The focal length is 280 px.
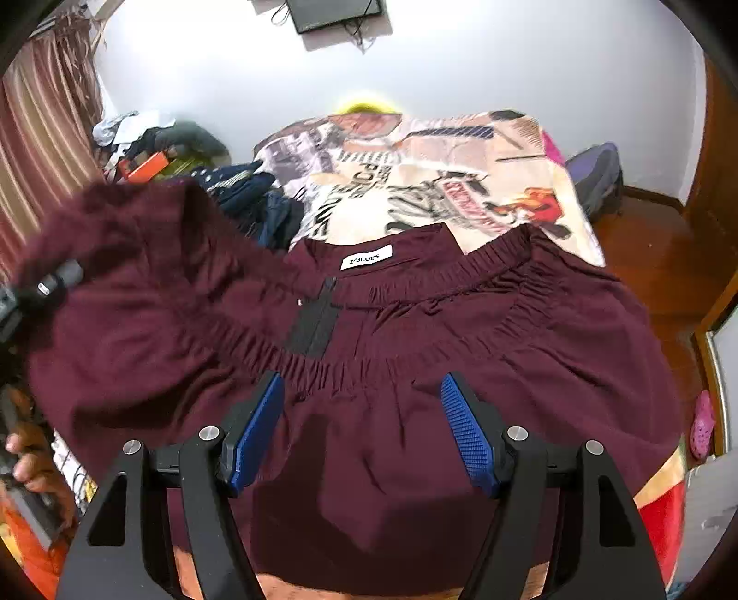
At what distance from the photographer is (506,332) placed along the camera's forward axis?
0.194 metres

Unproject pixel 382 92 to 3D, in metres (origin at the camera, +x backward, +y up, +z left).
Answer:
(-1.071, 1.007, -0.103)

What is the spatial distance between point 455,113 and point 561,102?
1.870 ft

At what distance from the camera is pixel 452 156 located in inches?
20.32

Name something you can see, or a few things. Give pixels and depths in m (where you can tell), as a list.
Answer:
- large maroon garment (414, 369): 0.202 m
- printed newspaper-pattern cover (438, 175): 0.510 m
- purple bag (594, 179)

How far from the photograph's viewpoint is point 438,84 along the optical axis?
98.0 cm

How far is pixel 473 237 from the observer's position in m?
0.290

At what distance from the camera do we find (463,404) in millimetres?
89

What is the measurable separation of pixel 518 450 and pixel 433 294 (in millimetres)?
181

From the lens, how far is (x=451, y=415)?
0.324 ft

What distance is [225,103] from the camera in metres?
1.144

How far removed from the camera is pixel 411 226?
32.2 cm

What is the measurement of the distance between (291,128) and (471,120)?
1.499ft

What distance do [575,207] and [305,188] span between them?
0.553 metres

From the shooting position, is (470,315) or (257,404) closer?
(257,404)

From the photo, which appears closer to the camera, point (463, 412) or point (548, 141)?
point (463, 412)

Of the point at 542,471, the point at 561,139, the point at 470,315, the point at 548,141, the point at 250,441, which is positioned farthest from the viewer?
the point at 561,139

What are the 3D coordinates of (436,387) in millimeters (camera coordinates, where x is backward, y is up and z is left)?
(-190, -58, -53)
